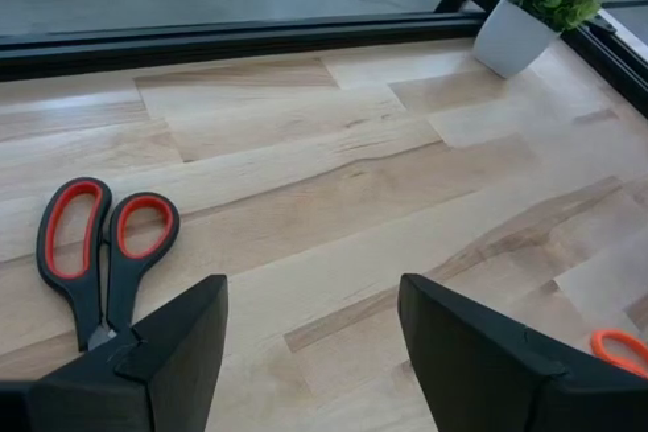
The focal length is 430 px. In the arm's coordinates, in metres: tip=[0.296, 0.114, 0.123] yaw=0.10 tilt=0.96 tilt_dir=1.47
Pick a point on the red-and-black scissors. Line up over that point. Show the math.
Red-and-black scissors: at (77, 286)
Going straight down, the gripper lands at: (225, 394)
Offset right in the image: about -0.083 m
Offset up in the image: about 0.046 m
Image right, in the arm's axes = (cos(yaw), sin(yaw)) = (cos(0.10), sin(0.10)) = (0.995, 0.100)
Image up, in the arm's axes = (-sin(yaw), cos(yaw)) = (-0.100, 0.995)
Move = offset right * image right + offset up * image up = -0.083 * (0.995, 0.100) + 0.046 * (-0.100, 0.995) = (-0.087, 0.037) m
Target = tip + move = (0.296, 0.114) + (-0.087, 0.037) = (0.209, 0.151) m
Length of the move = sqrt((-0.087)^2 + 0.037^2) = 0.095 m
Already lined up (within 0.02 m)? 0.095 >= 0.02, so no
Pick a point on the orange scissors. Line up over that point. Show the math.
Orange scissors: at (642, 354)
Going straight down, the gripper lands at: (225, 394)
Offset right in the image: about 0.304 m
Offset up in the image: about 0.041 m
Image right, in the arm's axes = (cos(yaw), sin(yaw)) = (cos(0.10), sin(0.10)) = (0.995, 0.100)
Image up, in the arm's axes = (-sin(yaw), cos(yaw)) = (-0.100, 0.995)
Move = offset right * image right + offset up * image up = 0.304 * (0.995, 0.100) + 0.041 * (-0.100, 0.995) = (0.298, 0.071) m
Target = tip + move = (0.296, 0.114) + (0.298, 0.071) = (0.594, 0.185) m
Length of the move = sqrt(0.298^2 + 0.071^2) = 0.306 m
Already lined up (within 0.02 m)? 0.306 >= 0.02, so no
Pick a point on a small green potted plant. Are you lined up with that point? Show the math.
Small green potted plant: at (552, 0)
Going straight down, the gripper lands at: (225, 394)
Offset right in the image: about 0.271 m
Offset up in the image: about 0.344 m
Image right, in the arm's axes = (cos(yaw), sin(yaw)) = (cos(0.10), sin(0.10)) = (0.995, 0.100)
Image up, in the arm's axes = (-sin(yaw), cos(yaw)) = (-0.100, 0.995)
Move = offset right * image right + offset up * image up = 0.271 * (0.995, 0.100) + 0.344 * (-0.100, 0.995) = (0.235, 0.369) m
Target = tip + move = (0.296, 0.114) + (0.235, 0.369) = (0.531, 0.483) m
Length of the move = sqrt(0.235^2 + 0.369^2) = 0.437 m
Lined up (within 0.02 m)? 0.437 >= 0.02, so no
